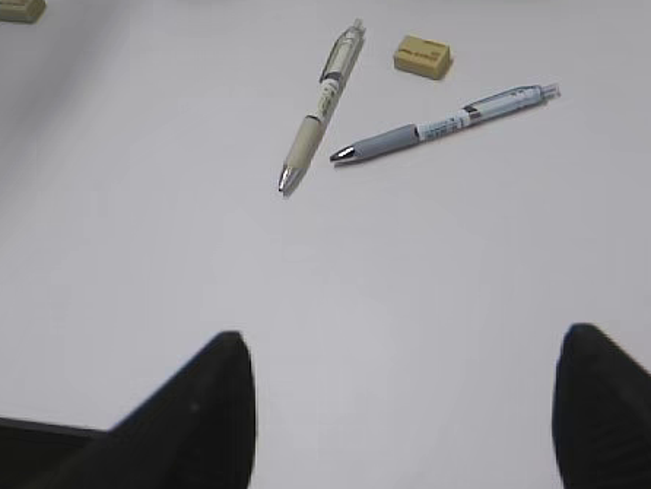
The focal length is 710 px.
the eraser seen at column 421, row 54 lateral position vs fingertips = Right by 1.6 centimeters
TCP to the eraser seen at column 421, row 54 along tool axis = 35.6 centimeters
